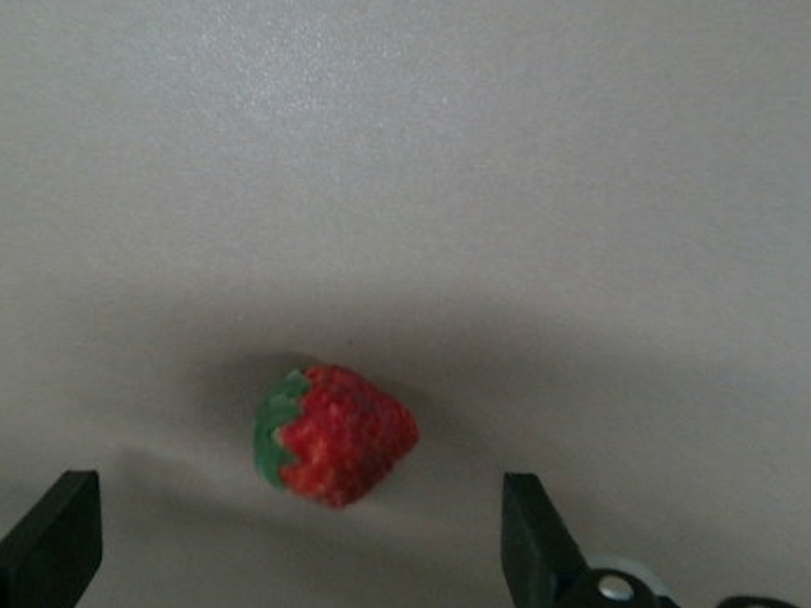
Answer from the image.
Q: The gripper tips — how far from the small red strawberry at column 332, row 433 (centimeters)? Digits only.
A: 2.7
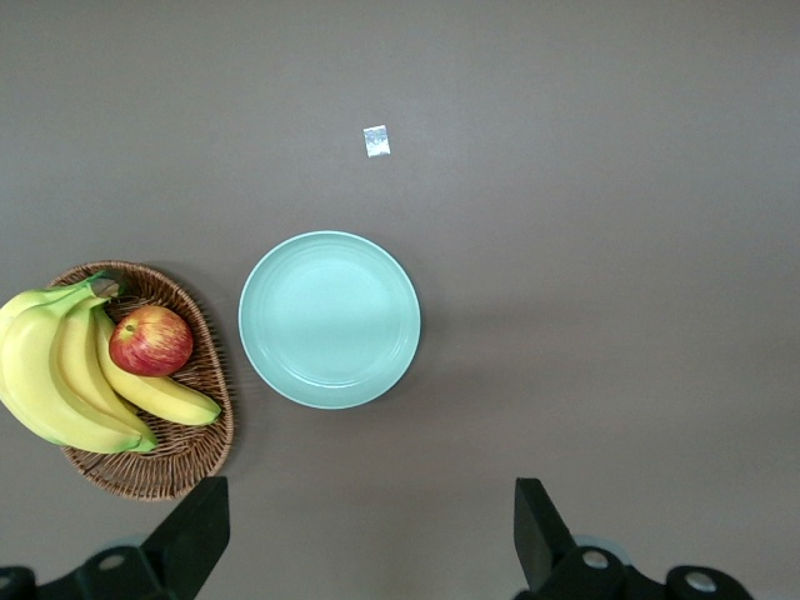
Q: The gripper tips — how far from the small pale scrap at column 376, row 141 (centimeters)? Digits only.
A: 42.4
